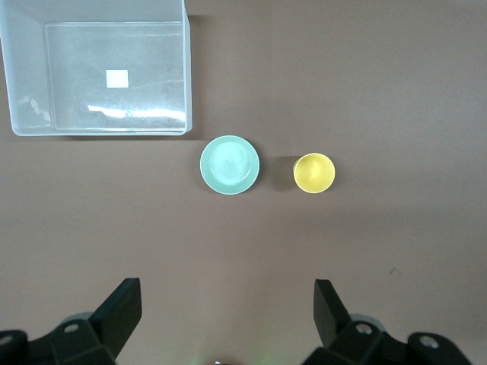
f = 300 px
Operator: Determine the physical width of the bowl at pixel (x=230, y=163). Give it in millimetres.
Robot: Roughly 124 mm
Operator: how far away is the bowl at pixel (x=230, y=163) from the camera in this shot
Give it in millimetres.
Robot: Roughly 637 mm
